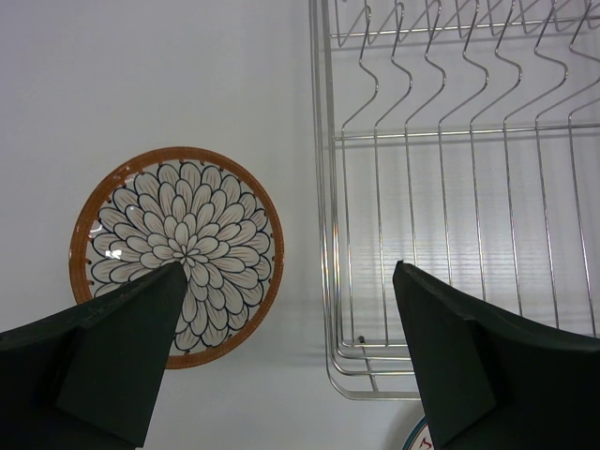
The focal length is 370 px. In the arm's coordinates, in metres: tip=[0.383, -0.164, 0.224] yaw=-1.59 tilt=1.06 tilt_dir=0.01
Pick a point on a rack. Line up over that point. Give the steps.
Rack: at (328, 281)
Spot straight below the gripper: (305, 284)
Gap right in the image ≈ 0.023 m
Gap up in the image ≈ 0.003 m
Image right, in the arm's axes = (cos(yaw), sin(yaw)) = (cos(-1.59), sin(-1.59)) = (-0.019, -1.000)
Image up, in the arm's axes = (-sin(yaw), cos(yaw)) = (1.000, -0.019)
Move = gap right × image right + gap up × image up = 0.023 × (-0.019, -1.000) + 0.003 × (1.000, -0.019) = (0.003, -0.023) m
Goal = tip + move = (0.383, -0.164) + (0.003, -0.023) = (0.386, -0.187) m
Distance to move = √(0.003² + (-0.023)²) = 0.023 m
Lined up to begin with (within 0.02 m)? 0.023 ≥ 0.02, so no
